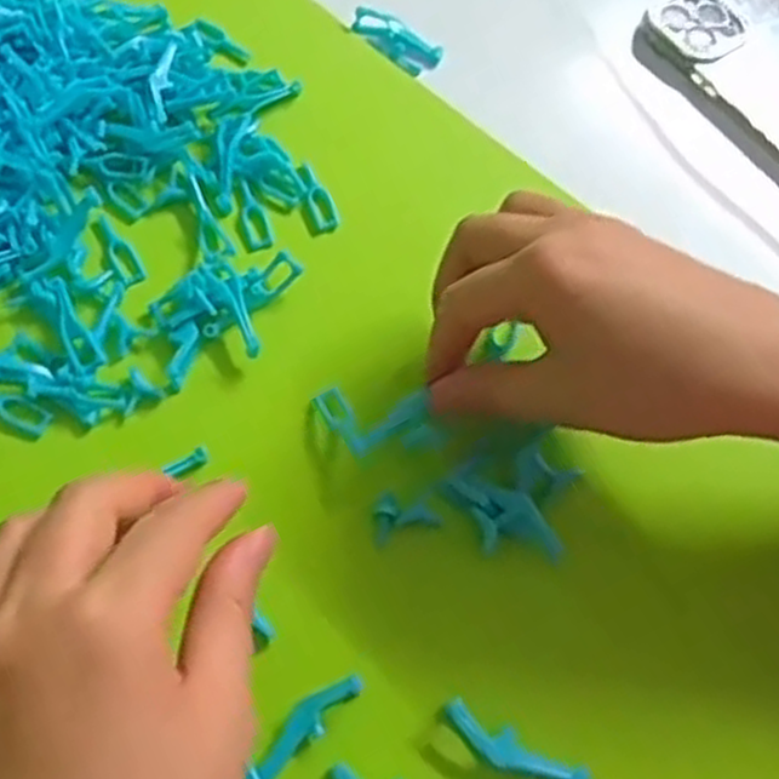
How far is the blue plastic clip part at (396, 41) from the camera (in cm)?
49.4
